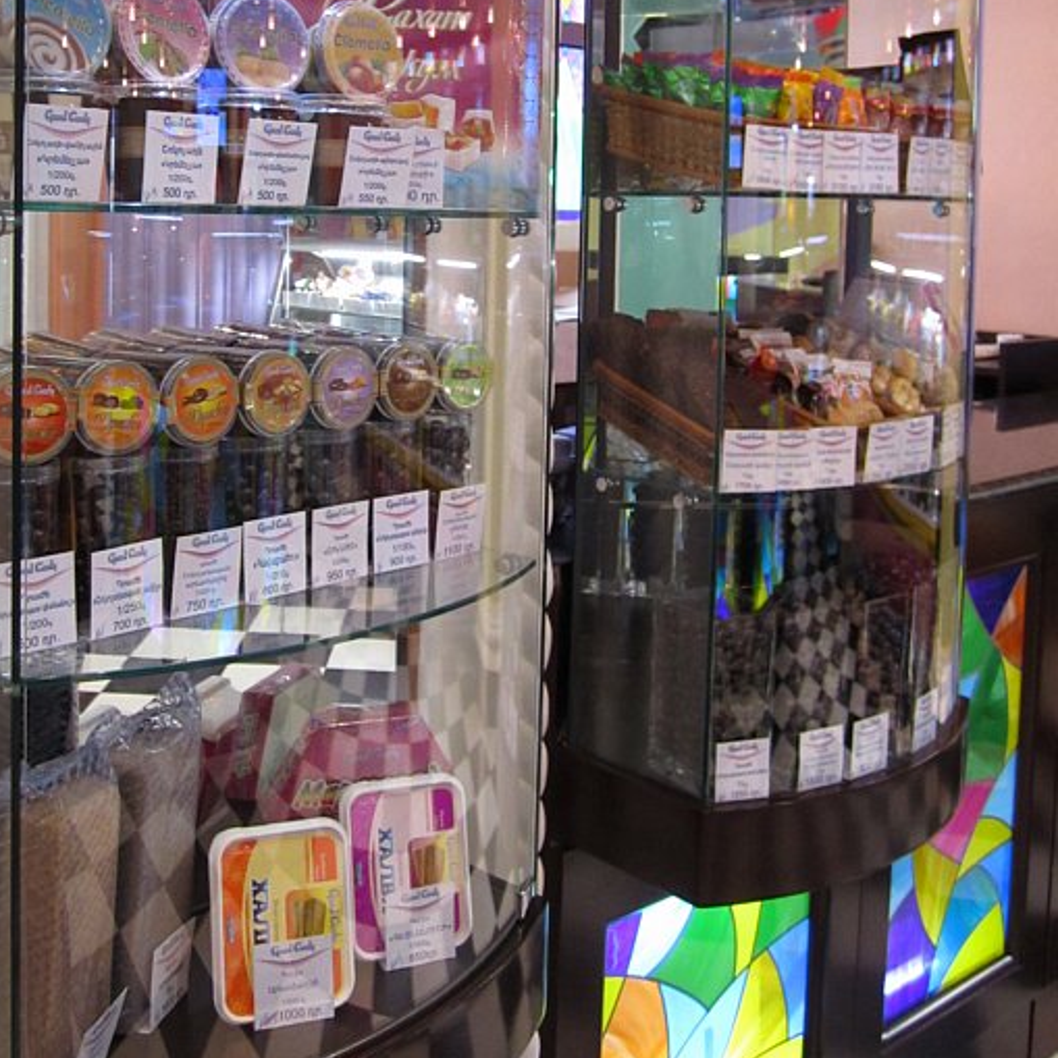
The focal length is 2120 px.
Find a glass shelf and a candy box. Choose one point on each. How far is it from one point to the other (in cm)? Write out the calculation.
Glass shelf: at (235, 624), depth ≈ 179.6 cm
Candy box: at (281, 921), depth ≈ 183.1 cm
Gap in the image plane ≈ 26.5 cm
Depth gap = 183.1 − 179.6 = 3.5 cm
Total distance = √(gap in the image plane² + depth gap²) = √(26.5² + 3.5²) = 26.7 cm
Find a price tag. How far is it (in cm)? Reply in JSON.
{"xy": [32, 603], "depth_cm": 166.3}
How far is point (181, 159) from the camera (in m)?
1.74
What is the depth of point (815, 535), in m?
2.28
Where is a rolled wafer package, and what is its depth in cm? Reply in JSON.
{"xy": [152, 838], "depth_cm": 183.0}
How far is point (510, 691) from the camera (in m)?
2.10
